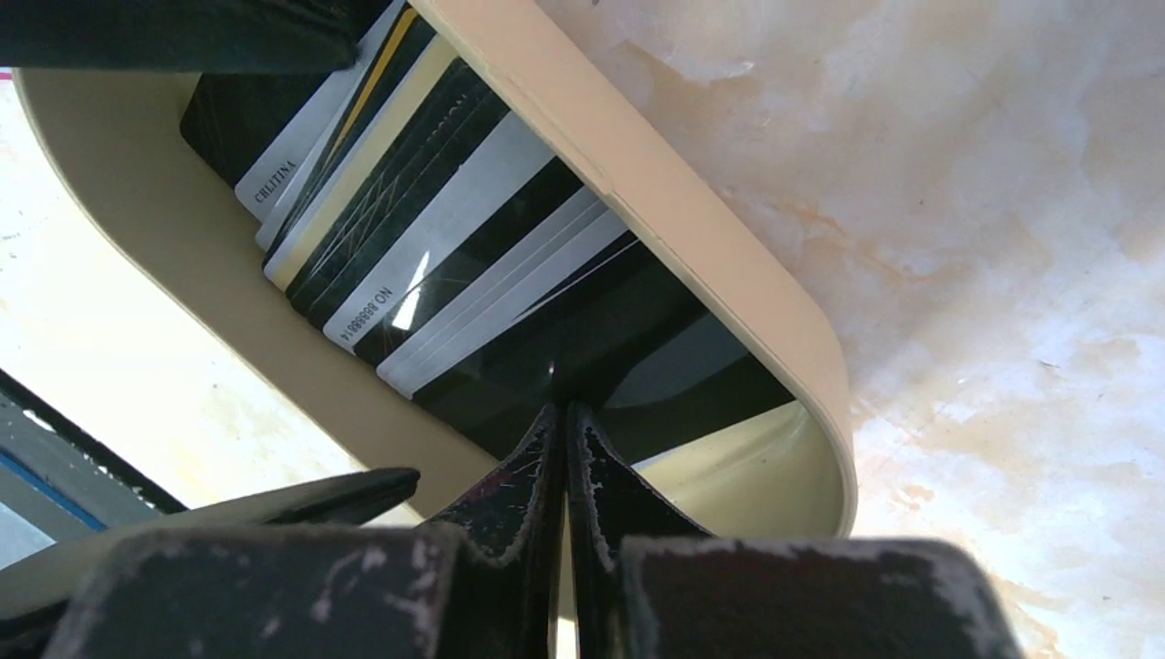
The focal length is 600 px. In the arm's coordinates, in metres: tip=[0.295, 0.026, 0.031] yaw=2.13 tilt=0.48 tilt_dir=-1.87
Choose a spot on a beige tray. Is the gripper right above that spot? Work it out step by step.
Beige tray: pixel (759, 479)
Where the gripper would land: (591, 374)
Gap right in the picture ≈ 0.048 m
Gap up in the picture ≈ -0.011 m
Picture right, in the arm's axes = (cos(yaw), sin(yaw)) = (cos(2.13), sin(2.13)) = (-0.531, 0.848)
Picture up, in the arm's axes = (-sin(yaw), cos(yaw)) = (-0.848, -0.531)
Move = gap right * picture right + gap up * picture up = 0.048 * (-0.531, 0.848) + (-0.011) * (-0.848, -0.531) = (-0.016, 0.047) m
Target = tip + move = (0.295, 0.026) + (-0.016, 0.047) = (0.279, 0.073) m
Distance to move = sqrt((-0.016)^2 + 0.047^2) = 0.050 m
Lined up (within 0.02 m)? 0.050 >= 0.02, so no
